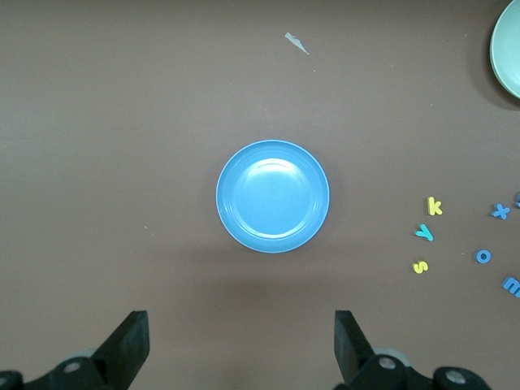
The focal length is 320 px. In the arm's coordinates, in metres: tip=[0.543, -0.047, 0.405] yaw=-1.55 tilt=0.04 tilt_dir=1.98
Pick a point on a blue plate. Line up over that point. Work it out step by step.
Blue plate: pixel (273, 196)
Going straight down, the gripper lands at: (265, 209)
Offset right in the picture ≈ 0.016 m
Offset up in the picture ≈ 0.025 m
Picture right, in the arm's axes = (cos(yaw), sin(yaw)) = (cos(-1.55), sin(-1.55)) = (0.021, -1.000)
Picture up, in the arm's axes = (-sin(yaw), cos(yaw)) = (1.000, 0.021)
Move = offset right · picture right + offset up · picture up = 0.016 · (0.021, -1.000) + 0.025 · (1.000, 0.021) = (0.025, -0.015) m
New position = tip + move = (0.543, -0.047) + (0.025, -0.015) = (0.568, -0.062) m
Length of the move = √(0.025² + (-0.015)²) = 0.029 m
Lined up to begin with (within 0.02 m)? 0.029 ≥ 0.02, so no
